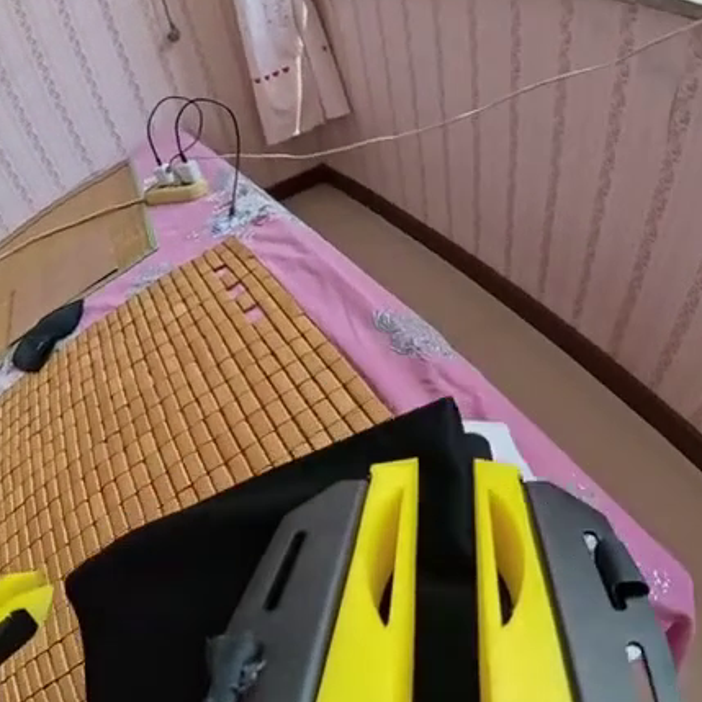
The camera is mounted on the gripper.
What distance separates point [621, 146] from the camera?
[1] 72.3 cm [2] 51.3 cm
1
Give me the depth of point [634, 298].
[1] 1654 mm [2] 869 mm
2
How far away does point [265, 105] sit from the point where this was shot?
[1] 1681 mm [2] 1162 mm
1
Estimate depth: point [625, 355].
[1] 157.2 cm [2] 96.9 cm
2
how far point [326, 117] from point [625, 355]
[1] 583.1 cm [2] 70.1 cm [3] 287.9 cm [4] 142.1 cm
4
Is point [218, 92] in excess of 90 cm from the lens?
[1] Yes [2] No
1
